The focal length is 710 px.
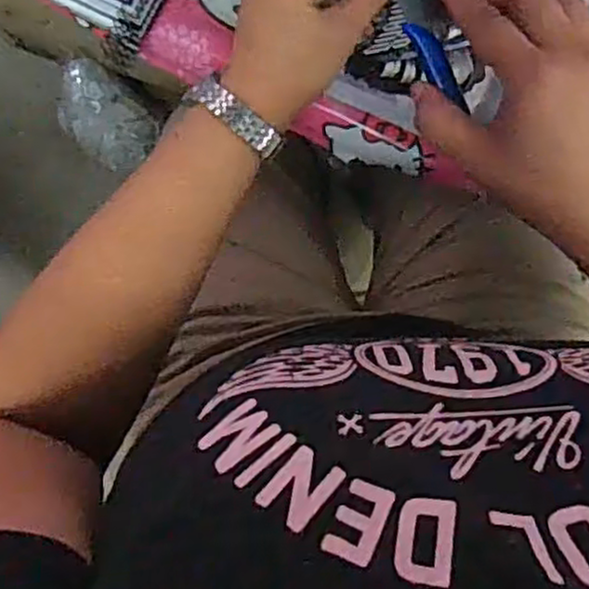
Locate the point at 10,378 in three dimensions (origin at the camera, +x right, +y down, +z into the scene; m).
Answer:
(-0.129, 0.037, 0.329)

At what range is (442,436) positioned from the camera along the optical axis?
246 mm

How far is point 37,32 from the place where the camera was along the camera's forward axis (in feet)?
4.012

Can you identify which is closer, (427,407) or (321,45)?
(427,407)

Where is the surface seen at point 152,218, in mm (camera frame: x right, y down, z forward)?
(-72, -39, 355)

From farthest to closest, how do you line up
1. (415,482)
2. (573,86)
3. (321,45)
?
(321,45) → (573,86) → (415,482)

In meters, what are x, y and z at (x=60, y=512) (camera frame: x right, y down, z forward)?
(-0.084, 0.077, 0.267)

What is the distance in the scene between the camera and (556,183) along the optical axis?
13.08 inches

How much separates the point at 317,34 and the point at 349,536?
0.247 m

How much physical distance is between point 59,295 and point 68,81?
0.862 m

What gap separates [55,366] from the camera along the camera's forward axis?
1.096 ft

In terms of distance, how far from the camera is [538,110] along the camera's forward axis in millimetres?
322

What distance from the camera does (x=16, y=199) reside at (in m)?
1.376

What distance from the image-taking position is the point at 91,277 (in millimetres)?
344

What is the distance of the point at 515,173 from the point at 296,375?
0.506 feet

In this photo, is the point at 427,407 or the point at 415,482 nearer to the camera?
the point at 415,482

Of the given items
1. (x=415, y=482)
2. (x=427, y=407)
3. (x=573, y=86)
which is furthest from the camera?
(x=573, y=86)

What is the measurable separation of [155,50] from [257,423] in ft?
1.278

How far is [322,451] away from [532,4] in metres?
0.230

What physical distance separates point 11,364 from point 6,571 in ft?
0.391

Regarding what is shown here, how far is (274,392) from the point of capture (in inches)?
10.33

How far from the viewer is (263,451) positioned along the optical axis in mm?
242
